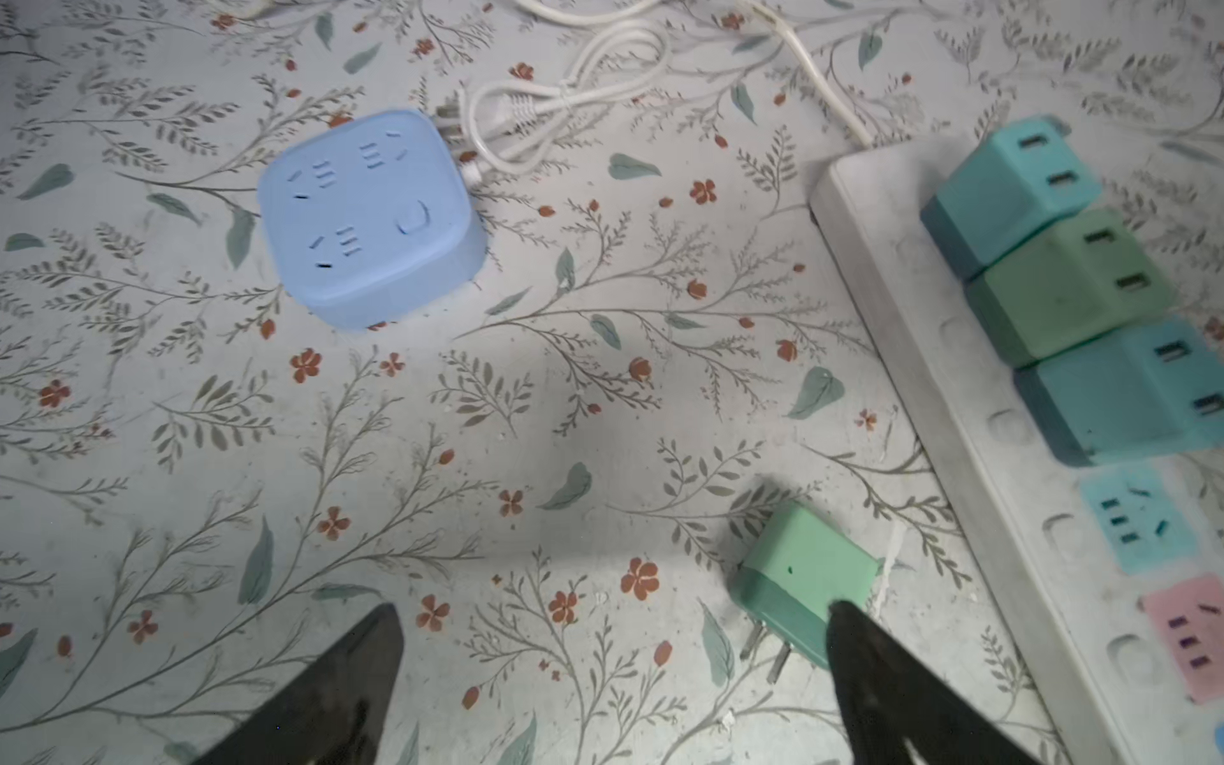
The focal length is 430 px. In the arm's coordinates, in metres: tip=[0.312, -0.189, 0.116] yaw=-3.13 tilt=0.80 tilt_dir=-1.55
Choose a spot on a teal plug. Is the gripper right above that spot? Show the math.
Teal plug: at (805, 567)
Going straight down, the gripper lands at: (611, 586)
Error right in the picture ~ 0.077 m
Error up in the picture ~ 0.008 m
Picture right, in the arm's axes = (cos(yaw), sin(yaw)) = (cos(-3.13), sin(-3.13)) = (-1.000, -0.012)
Picture up, in the arm's axes = (-sin(yaw), cos(yaw)) = (0.012, -1.000)
Move = error right * picture right + error up * picture up = 0.077 * (-1.000, -0.012) + 0.008 * (0.012, -1.000) = (-0.077, -0.009) m
New position = tip + move = (0.312, -0.189) + (-0.077, -0.009) = (0.235, -0.198) m
Distance to move = sqrt((-0.077)**2 + (-0.009)**2) = 0.078 m
Lined up (within 0.02 m)? 0.078 >= 0.02, so no
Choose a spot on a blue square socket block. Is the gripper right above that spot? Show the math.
Blue square socket block: at (1022, 182)
Going straight down, the gripper lands at: (611, 586)
Error right in the picture ~ 0.156 m
Error up in the picture ~ 0.136 m
Picture right, in the arm's axes = (cos(yaw), sin(yaw)) = (cos(-3.13), sin(-3.13)) = (-1.000, -0.012)
Picture up, in the arm's axes = (-sin(yaw), cos(yaw)) = (0.012, -1.000)
Move = error right * picture right + error up * picture up = 0.156 * (-1.000, -0.012) + 0.136 * (0.012, -1.000) = (-0.154, -0.138) m
New position = tip + move = (0.312, -0.189) + (-0.154, -0.138) = (0.158, -0.327) m
Distance to move = sqrt((-0.154)**2 + (-0.138)**2) = 0.207 m
Lined up (within 0.02 m)? 0.207 >= 0.02, so no
